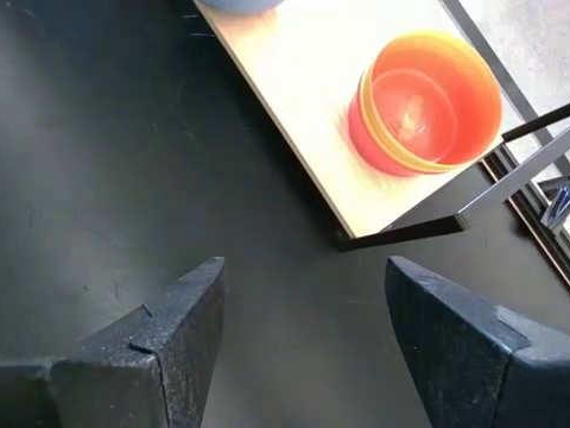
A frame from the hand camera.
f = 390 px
the surface at (354, 50) z-depth (millimeters): 390
the surface at (551, 46) z-depth (millimeters): 1654
the surface at (458, 394) z-depth (millimeters): 73
the surface at (359, 58) z-depth (millimeters): 389
the surface at (298, 360) z-depth (millimeters): 362
the surface at (354, 391) z-depth (millimeters): 371
the surface at (318, 333) observed depth (millimeters): 373
